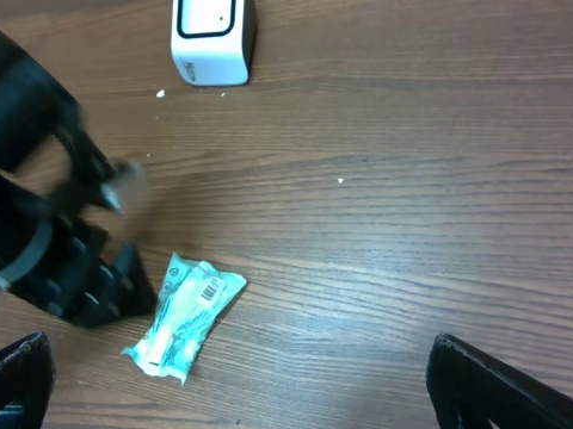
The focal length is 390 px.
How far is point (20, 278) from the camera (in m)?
0.255
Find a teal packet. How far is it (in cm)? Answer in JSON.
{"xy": [198, 291], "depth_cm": 38.4}
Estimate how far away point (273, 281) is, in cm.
40.0
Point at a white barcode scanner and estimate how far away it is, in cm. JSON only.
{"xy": [214, 23], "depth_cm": 44.0}
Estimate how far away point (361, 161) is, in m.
0.412
